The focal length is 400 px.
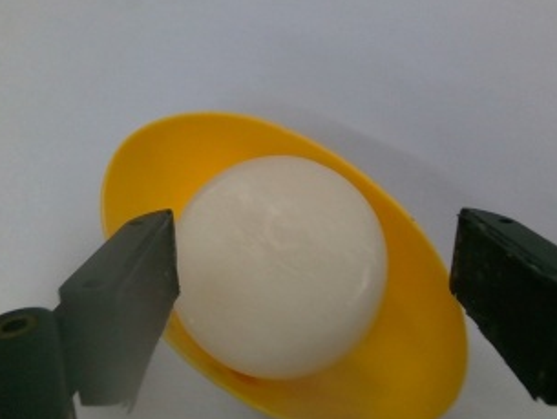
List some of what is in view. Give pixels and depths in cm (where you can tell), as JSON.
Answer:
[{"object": "small orange bowl", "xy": [431, 355], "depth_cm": 11.3}, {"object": "smooth white ball", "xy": [280, 264]}]

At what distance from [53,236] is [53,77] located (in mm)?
96

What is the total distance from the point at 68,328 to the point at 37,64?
0.223 metres

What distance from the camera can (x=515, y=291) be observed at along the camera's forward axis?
0.075 meters

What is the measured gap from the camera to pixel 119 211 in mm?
135

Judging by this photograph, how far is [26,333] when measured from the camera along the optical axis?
2.38 inches

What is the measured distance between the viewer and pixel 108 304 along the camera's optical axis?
0.212 feet

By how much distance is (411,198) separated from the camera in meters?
0.176

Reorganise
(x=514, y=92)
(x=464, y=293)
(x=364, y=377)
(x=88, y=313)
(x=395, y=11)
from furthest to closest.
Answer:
(x=395, y=11) > (x=514, y=92) > (x=364, y=377) > (x=464, y=293) > (x=88, y=313)

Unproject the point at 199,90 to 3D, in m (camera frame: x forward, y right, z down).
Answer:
(0.209, -0.041, -0.063)

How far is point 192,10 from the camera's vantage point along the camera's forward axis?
0.227 meters

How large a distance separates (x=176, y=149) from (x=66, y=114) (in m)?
0.109

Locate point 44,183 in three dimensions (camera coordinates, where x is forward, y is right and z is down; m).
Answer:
(0.205, -0.121, -0.013)

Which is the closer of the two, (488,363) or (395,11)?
(488,363)

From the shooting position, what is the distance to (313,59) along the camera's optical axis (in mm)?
206

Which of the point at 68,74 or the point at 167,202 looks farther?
the point at 68,74

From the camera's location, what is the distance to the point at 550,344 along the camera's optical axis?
0.067m

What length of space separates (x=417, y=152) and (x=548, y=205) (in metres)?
0.058
